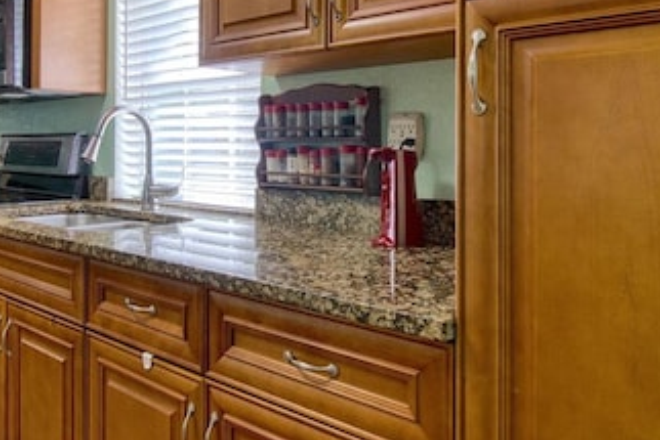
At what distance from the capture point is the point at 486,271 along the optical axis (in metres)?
0.91

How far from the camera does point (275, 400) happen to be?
116 cm

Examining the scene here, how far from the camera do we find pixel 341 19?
138 centimetres

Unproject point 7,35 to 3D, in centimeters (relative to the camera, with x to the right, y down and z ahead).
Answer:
(-132, -75, 231)

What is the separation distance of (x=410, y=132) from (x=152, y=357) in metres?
0.85

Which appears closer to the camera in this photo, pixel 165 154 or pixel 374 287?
pixel 374 287

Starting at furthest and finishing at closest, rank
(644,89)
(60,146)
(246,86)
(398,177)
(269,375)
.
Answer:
(60,146), (246,86), (398,177), (269,375), (644,89)

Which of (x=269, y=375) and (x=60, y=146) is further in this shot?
(x=60, y=146)

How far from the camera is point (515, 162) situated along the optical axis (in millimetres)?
882

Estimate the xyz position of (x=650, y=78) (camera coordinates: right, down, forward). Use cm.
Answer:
(38, -17, 78)

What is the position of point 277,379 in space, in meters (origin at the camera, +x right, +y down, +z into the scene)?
(-0.10, 0.28, 1.16)

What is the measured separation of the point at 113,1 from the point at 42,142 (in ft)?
2.44

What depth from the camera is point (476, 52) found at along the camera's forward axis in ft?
2.93

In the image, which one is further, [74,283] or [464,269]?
[74,283]

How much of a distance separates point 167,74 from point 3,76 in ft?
2.29

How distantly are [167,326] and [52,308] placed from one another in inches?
19.3

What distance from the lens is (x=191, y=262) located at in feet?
4.16

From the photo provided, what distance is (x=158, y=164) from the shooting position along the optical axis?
2.42m

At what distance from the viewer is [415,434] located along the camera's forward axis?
1.00 m

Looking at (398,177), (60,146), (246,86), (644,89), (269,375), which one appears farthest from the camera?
(60,146)

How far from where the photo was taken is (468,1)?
90cm

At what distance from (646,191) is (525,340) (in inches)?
9.7

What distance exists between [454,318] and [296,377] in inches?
13.2
